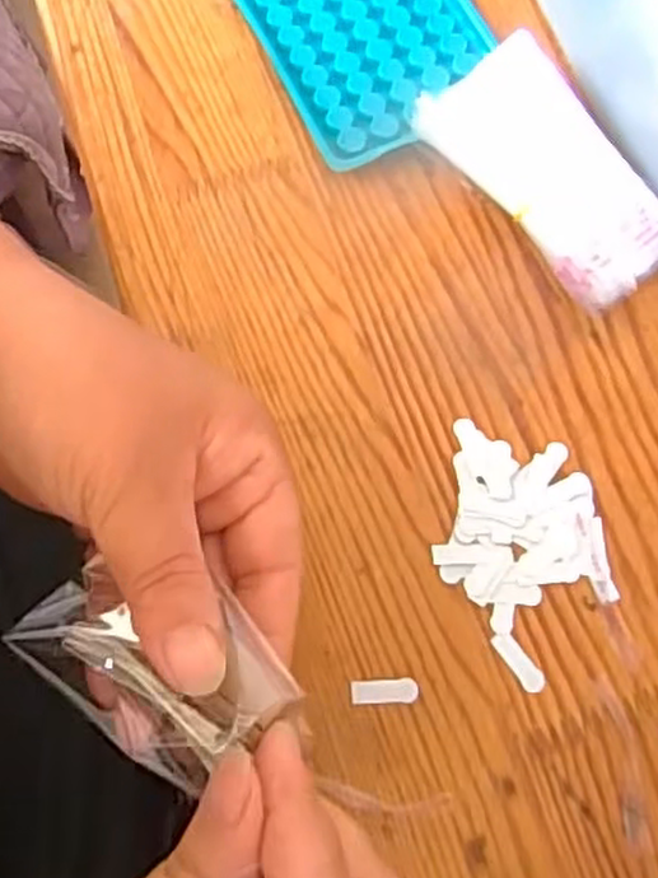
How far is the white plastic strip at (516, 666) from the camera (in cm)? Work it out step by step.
Edges: (496, 633), (539, 693)
Actual size ≈ 2.6 cm
Size in the image = sqrt((539 - 496)^2 + (693 - 633)^2) = 74 px
Focal length ≈ 870 px
Distance from the camera = focal length * actual size / size in the image = 870 * 2.6 / 74 = 30.6 cm
